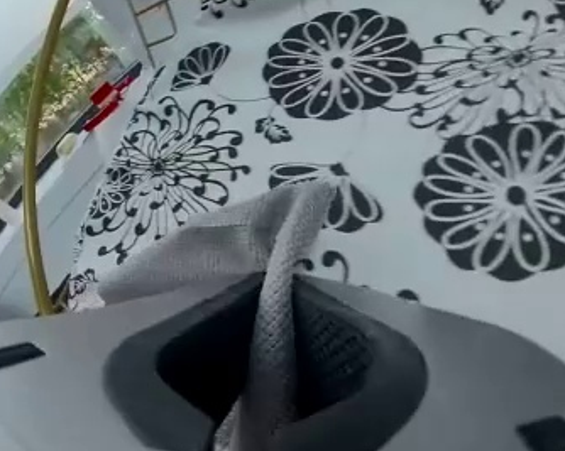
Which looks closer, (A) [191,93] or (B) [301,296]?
(B) [301,296]

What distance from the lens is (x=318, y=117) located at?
14.8 cm

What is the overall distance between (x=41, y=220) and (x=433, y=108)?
1.19m

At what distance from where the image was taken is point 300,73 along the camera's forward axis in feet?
0.50

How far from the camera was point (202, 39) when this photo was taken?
0.571 ft

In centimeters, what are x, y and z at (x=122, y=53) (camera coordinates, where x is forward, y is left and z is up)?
(92.4, 79.6, 79.3)

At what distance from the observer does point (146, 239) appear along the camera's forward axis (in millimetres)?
181

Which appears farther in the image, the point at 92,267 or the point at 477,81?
the point at 92,267

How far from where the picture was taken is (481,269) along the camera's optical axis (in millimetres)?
93

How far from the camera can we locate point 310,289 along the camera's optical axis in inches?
3.95

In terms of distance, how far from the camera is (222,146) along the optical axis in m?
0.18

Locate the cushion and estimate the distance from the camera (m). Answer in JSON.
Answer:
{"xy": [503, 103], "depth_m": 0.089}

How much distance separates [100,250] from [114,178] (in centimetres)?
7.2

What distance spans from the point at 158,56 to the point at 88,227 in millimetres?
183

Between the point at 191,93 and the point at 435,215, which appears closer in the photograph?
the point at 435,215

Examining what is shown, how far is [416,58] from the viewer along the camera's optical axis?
0.382 feet

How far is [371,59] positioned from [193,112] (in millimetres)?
147

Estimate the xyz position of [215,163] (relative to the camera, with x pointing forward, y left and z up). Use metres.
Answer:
(0.178, 0.049, 0.044)

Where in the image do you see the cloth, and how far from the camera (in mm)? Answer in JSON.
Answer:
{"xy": [222, 250], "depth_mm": 132}
